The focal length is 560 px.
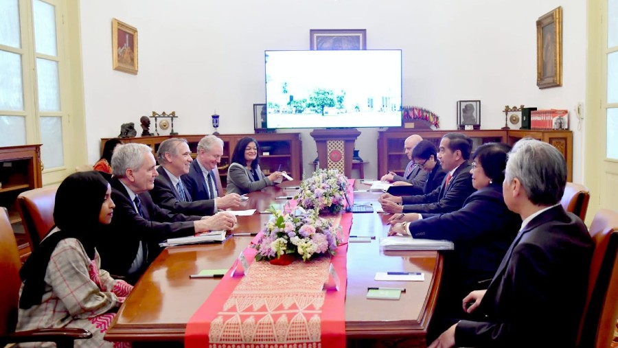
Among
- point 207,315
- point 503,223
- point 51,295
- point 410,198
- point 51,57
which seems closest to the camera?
point 207,315

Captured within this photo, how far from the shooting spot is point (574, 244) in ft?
5.92

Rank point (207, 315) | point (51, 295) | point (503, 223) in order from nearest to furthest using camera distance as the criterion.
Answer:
1. point (207, 315)
2. point (51, 295)
3. point (503, 223)

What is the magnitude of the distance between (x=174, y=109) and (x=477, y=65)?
4.79 metres

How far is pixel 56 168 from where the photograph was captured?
19.9 feet

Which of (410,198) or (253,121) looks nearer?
(410,198)

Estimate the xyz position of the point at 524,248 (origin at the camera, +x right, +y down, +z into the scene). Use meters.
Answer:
(0.69, 0.24, 1.80)

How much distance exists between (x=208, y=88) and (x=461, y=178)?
6.07 metres

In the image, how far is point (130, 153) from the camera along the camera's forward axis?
3.13 metres

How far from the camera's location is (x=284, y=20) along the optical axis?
889cm

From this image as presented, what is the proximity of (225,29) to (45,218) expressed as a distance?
658cm

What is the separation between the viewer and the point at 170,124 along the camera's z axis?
8.85 metres

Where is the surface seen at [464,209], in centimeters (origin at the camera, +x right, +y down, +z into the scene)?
(78, 18, 284)

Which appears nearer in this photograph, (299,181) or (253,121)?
(299,181)

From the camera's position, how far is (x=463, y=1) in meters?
8.76

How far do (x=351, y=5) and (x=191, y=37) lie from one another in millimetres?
2568

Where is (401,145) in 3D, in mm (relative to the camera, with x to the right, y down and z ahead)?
(1462, -446, 8938)

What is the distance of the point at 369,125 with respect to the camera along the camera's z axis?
27.8 feet

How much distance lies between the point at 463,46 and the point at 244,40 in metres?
3.42

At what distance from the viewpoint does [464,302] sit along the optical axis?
2213 millimetres

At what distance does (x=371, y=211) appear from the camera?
386cm

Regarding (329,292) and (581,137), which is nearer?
(329,292)

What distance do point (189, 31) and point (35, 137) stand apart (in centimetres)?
379
